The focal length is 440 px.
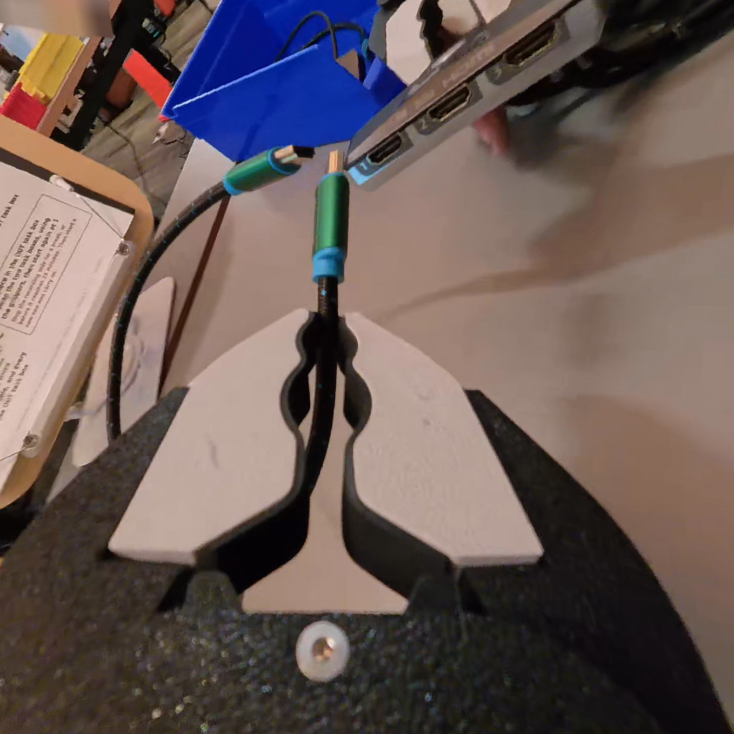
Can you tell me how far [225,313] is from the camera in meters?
0.443

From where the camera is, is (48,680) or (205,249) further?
(205,249)

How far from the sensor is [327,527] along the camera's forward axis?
284 millimetres

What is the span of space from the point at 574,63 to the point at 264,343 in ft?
0.921

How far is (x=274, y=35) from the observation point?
0.564 m

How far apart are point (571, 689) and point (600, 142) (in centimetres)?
30.8

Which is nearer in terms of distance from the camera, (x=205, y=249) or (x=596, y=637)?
(x=596, y=637)

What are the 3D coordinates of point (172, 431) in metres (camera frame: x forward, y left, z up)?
(0.080, 0.038, -0.012)

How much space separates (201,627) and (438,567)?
0.033 metres

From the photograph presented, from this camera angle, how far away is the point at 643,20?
277 millimetres

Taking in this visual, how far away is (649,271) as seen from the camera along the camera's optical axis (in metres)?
0.236

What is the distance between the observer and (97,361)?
0.562 m

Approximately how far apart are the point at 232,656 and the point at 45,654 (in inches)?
0.93

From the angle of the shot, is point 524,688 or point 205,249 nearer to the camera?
point 524,688

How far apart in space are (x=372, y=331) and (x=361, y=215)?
0.947ft

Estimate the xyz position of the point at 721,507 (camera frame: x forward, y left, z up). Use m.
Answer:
(0.190, -0.138, -0.055)

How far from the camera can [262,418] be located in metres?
0.085

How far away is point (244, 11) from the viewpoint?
0.527 metres

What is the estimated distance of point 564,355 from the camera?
0.244 m

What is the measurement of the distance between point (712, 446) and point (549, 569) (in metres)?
0.177

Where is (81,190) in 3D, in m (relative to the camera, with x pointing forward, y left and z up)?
(0.387, 0.278, 0.171)
